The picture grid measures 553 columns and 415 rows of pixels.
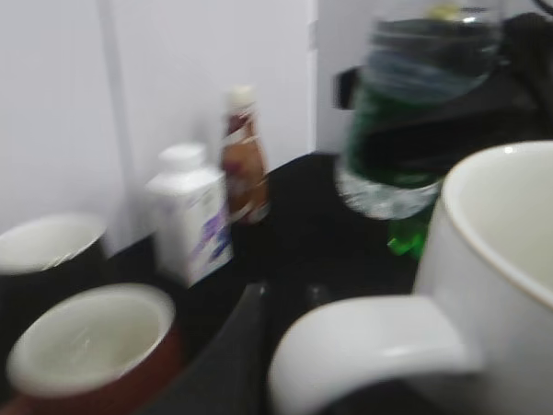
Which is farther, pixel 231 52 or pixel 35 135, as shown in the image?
pixel 231 52

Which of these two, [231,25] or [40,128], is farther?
[231,25]

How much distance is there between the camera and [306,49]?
75.5 cm

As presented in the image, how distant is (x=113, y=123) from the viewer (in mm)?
470

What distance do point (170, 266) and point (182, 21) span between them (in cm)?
28.8

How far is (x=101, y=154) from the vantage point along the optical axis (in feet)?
1.523

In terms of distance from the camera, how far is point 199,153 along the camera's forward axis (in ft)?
1.424

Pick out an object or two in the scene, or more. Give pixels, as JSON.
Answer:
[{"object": "amber bottle", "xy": [244, 161]}, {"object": "red-brown cup", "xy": [93, 351]}]

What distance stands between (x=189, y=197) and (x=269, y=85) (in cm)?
34.7

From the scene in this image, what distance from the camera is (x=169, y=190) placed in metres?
0.397

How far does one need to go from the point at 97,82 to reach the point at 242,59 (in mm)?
241

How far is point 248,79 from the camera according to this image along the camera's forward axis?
65.1cm

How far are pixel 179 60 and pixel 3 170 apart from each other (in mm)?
238

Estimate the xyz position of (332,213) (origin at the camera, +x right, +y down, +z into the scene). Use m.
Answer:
(0.070, 0.007, 0.560)

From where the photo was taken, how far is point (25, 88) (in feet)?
1.266

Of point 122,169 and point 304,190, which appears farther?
point 304,190

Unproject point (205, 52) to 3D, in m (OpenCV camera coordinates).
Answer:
(-0.090, -0.196, 0.569)

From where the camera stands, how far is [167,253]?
0.436 meters
